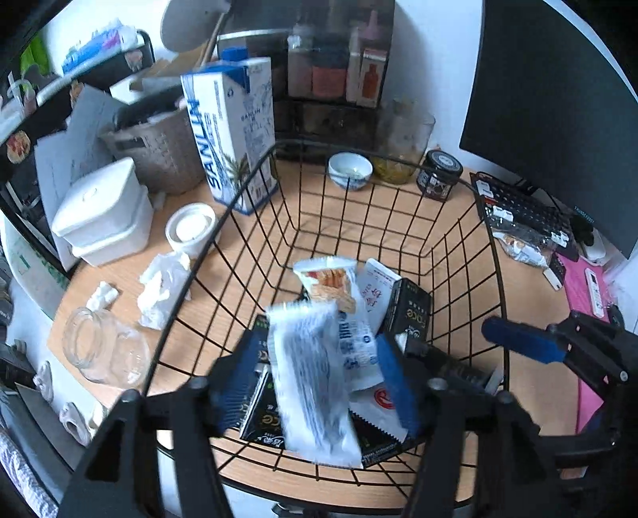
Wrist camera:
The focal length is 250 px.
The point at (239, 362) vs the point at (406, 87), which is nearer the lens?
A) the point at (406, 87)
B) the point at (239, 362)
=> B) the point at (239, 362)
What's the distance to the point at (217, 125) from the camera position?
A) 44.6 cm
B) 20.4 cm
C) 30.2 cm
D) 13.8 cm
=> B) 20.4 cm
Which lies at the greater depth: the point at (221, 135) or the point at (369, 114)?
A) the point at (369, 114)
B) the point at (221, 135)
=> A) the point at (369, 114)
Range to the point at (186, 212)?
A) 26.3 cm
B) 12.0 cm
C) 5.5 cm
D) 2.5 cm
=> A) 26.3 cm
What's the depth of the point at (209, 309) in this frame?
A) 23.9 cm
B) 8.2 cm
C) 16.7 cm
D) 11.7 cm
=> A) 23.9 cm
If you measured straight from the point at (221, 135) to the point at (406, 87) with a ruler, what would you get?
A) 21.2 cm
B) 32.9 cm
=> B) 32.9 cm
